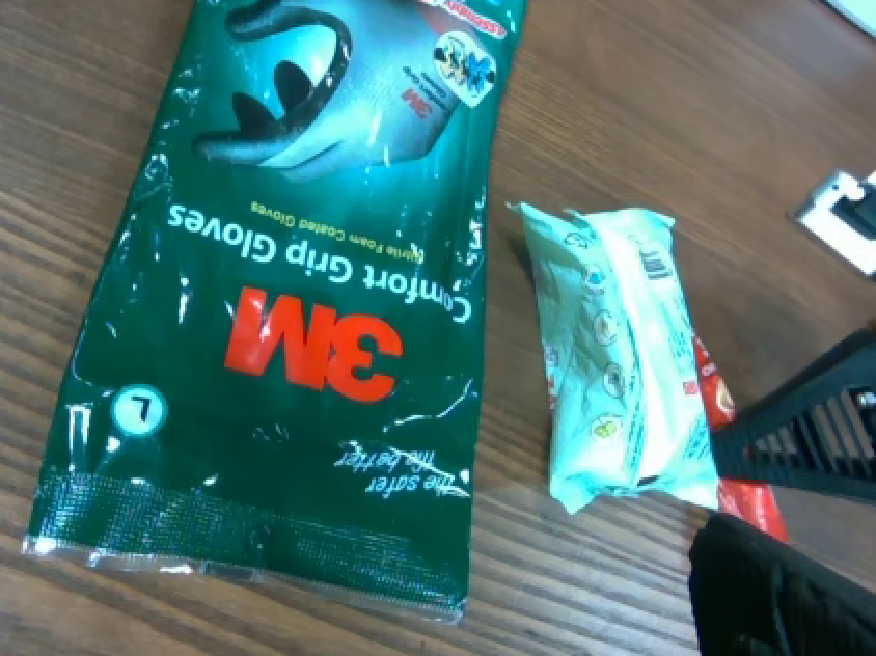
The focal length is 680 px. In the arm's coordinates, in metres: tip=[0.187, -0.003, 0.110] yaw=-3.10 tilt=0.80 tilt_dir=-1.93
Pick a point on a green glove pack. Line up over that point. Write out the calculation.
Green glove pack: pixel (260, 453)
Spot straight below the gripper: (190, 527)
Error right in the picture: about 0.020 m
Error up in the picture: about 0.022 m
Picture right, in the arm's axes = (cos(yaw), sin(yaw)) = (cos(-3.10), sin(-3.10)) = (-0.999, -0.042)
Picture up, in the arm's axes = (-sin(yaw), cos(yaw)) = (0.042, -0.999)
Move = error right * picture right + error up * picture up = 0.020 * (-0.999, -0.042) + 0.022 * (0.042, -0.999) = (-0.019, -0.023) m
Target = tip + move = (0.187, -0.003) + (-0.019, -0.023) = (0.168, -0.026) m
Distance to move = sqrt((-0.019)^2 + (-0.023)^2) = 0.030 m
Already lined up (within 0.02 m)? 0.030 >= 0.02, so no
